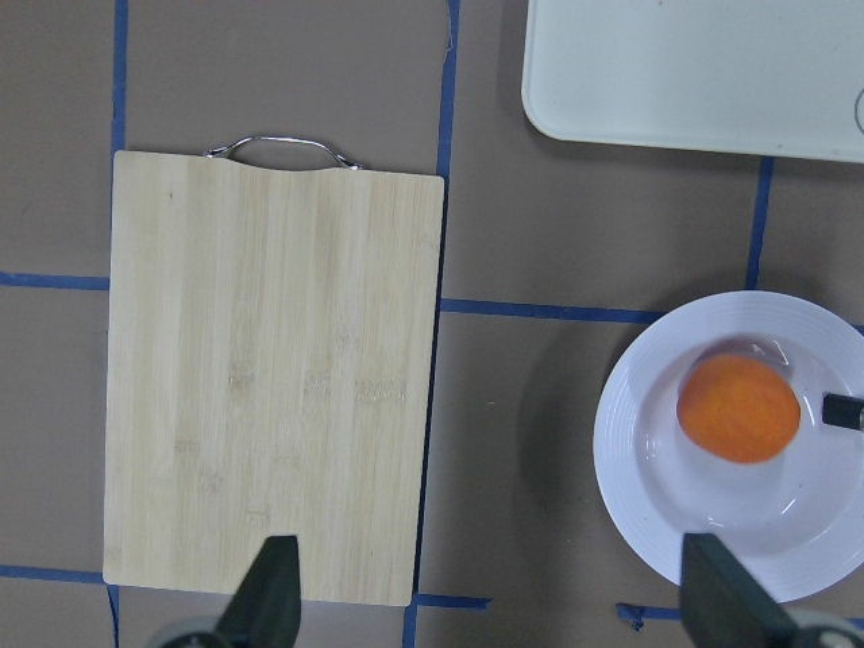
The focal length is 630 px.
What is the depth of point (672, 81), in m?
0.458
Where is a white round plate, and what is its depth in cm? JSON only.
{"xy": [787, 513], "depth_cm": 49.2}
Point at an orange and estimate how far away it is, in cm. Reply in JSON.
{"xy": [739, 411], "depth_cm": 43.9}
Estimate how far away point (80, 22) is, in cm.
45.6
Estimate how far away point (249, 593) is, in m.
0.120
